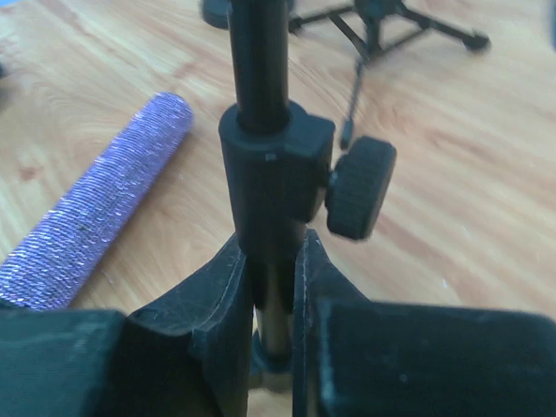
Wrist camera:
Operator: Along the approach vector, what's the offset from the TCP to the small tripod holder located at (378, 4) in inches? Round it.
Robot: 9 in
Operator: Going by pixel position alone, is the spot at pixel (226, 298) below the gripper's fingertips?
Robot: Yes
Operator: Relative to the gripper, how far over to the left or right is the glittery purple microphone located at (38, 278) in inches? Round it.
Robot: 5 in left
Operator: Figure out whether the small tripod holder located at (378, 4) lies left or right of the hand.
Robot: Right
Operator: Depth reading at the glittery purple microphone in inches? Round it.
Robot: 8 in
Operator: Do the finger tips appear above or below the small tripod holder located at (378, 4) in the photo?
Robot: Below
